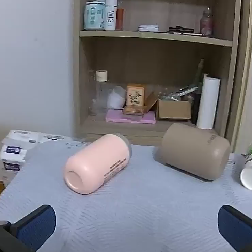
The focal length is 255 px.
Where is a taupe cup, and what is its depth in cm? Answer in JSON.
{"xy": [194, 150], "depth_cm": 40.1}
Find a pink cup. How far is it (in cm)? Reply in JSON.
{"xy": [96, 163], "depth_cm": 35.2}
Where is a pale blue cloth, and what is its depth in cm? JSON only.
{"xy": [148, 210], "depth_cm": 34.1}
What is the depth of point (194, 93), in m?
0.968
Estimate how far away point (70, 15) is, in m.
0.976
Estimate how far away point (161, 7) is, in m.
0.888
